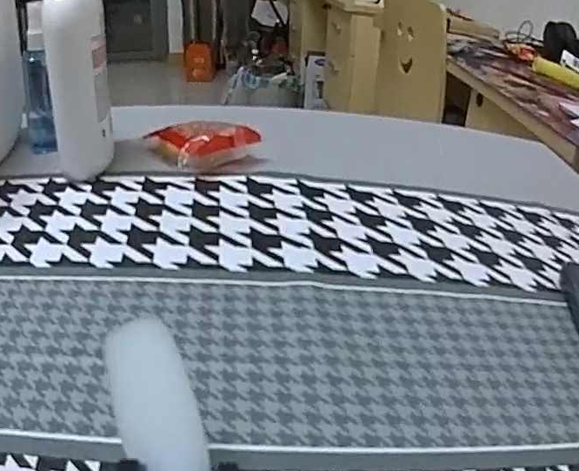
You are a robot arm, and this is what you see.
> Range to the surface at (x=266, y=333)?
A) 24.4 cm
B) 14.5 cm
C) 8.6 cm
A
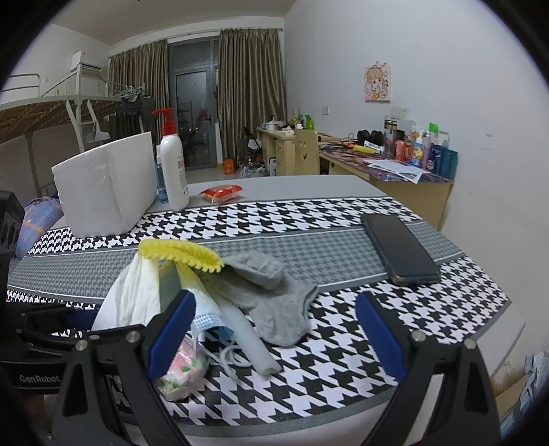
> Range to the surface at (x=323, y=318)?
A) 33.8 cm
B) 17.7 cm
B
